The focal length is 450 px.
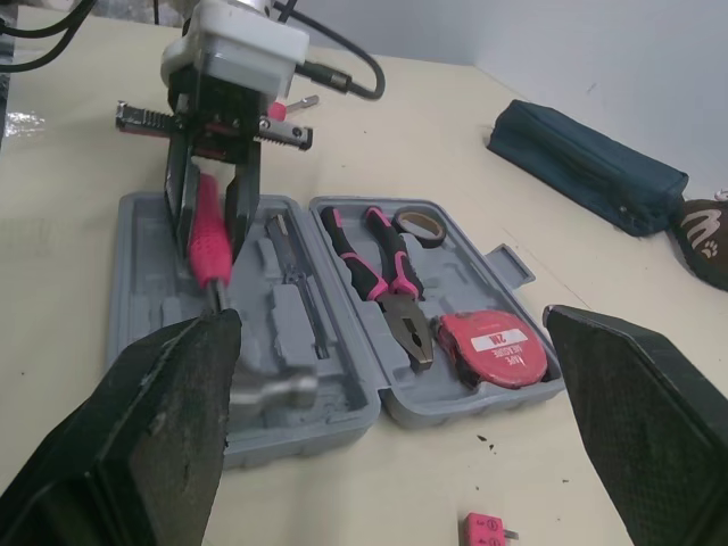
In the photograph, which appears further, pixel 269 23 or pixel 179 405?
pixel 269 23

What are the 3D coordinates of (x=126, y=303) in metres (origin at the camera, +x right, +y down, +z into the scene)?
(-0.118, 0.014, 0.222)

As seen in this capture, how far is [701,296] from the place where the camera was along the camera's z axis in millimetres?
436

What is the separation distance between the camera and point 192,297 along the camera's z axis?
238mm

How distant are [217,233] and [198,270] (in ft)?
0.083

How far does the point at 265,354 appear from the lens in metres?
0.216

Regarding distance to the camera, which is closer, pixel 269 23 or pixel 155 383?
pixel 155 383

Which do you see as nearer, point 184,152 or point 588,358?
point 588,358

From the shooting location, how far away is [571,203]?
20.72 inches

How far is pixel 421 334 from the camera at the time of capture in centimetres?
25.4

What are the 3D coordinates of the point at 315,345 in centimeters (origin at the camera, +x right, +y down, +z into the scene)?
(-2.5, 3.6, 23.1)

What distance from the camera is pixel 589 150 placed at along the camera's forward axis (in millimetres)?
535

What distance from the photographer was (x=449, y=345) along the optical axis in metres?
0.262

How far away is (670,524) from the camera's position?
0.201 ft

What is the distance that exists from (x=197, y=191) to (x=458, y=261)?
185mm

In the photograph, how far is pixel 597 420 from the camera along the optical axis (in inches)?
3.10

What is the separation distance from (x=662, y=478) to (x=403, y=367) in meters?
0.173

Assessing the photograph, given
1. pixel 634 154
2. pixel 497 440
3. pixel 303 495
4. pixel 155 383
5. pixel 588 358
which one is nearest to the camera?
pixel 155 383

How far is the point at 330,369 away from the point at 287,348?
0.023 metres

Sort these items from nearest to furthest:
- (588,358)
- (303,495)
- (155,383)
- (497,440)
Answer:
1. (155,383)
2. (588,358)
3. (303,495)
4. (497,440)

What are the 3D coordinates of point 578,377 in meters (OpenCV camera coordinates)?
(0.042, 0.020, 0.086)

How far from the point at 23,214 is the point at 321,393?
0.217 m

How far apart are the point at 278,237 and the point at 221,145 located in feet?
0.223
